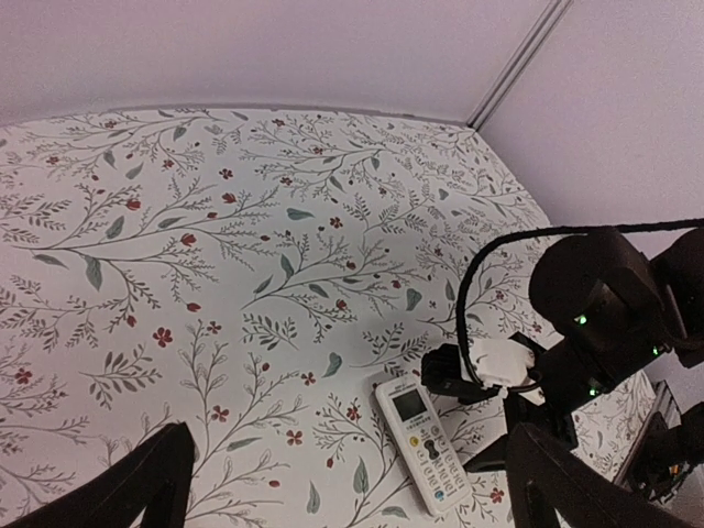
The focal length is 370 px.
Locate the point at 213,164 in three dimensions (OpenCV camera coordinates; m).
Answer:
(-0.160, -0.111, 0.417)

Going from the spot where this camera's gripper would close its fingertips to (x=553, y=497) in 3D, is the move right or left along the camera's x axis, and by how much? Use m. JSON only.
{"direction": "right", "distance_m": 0.048}

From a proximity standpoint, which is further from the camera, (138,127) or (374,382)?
(138,127)

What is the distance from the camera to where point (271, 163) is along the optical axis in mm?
457

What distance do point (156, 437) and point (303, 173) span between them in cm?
41.9

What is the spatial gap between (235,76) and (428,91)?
39.8 cm

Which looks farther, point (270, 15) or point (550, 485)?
point (270, 15)

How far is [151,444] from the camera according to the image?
0.08 m

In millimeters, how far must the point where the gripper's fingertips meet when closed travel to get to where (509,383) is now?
202

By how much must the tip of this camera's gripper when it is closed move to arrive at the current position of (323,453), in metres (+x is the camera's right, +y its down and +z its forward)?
(-0.021, 0.107, 0.185)

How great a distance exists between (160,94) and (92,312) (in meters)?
0.34

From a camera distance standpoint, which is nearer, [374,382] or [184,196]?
[374,382]

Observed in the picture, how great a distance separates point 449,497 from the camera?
0.27m

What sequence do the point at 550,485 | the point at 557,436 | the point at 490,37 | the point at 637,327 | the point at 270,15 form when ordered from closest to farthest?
the point at 550,485, the point at 637,327, the point at 557,436, the point at 270,15, the point at 490,37

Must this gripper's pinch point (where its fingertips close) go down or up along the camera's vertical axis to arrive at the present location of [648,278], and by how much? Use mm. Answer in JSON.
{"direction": "up", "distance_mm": 40}

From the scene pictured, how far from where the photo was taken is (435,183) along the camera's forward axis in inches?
22.92

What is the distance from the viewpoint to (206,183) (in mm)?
397

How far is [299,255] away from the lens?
38.9cm

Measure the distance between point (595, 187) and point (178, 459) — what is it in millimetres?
817

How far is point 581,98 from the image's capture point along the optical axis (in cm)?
63.4

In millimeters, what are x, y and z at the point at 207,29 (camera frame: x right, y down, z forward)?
(-186, -301, 407)

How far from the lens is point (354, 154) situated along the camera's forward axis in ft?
1.77

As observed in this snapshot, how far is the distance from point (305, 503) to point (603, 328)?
0.805 feet

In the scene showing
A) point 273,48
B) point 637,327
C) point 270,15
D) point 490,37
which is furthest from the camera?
point 490,37

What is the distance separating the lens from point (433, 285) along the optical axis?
1.453 feet

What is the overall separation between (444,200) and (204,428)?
46.0cm

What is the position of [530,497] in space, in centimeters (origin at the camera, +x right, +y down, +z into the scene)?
(4.8, 6.4, 7.8)
